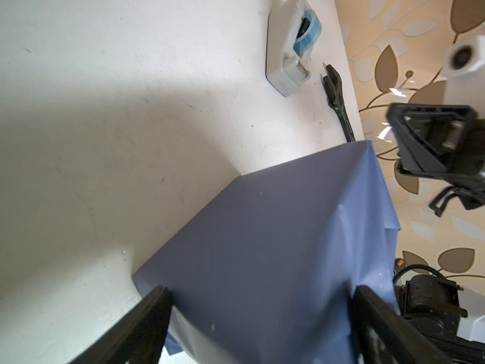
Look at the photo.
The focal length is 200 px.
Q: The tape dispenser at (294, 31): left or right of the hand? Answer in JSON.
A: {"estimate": "right"}
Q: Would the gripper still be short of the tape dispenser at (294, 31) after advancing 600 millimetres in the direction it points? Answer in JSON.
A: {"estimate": false}
